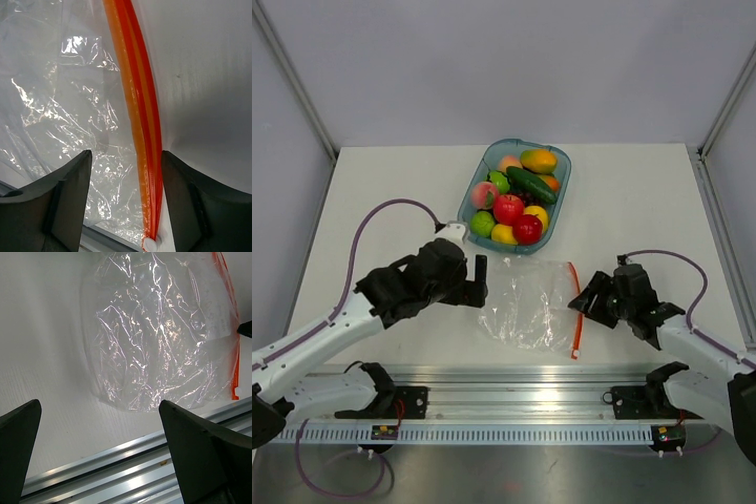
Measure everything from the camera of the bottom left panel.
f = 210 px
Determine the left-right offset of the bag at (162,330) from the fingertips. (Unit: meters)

0.089 m to the right

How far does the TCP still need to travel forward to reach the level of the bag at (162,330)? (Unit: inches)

7.1 in

